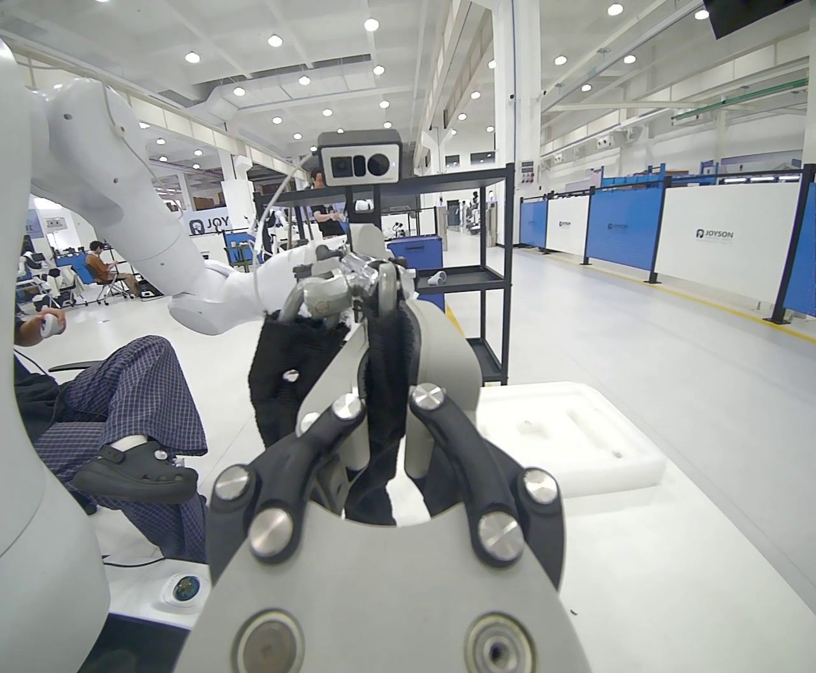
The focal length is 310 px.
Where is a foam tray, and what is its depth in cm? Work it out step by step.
Position in the image: (568, 431)
Edges: (504, 386), (638, 487)
Size in the image = √((638 - 504)² + (487 - 386)²) = 168 px
True size ≈ 25.1 cm
Depth = focal length · true size / size in the image = 310 · 25.1 / 168 = 46.3 cm
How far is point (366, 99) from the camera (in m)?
5.562
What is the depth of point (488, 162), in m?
5.191
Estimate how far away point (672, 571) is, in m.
0.292
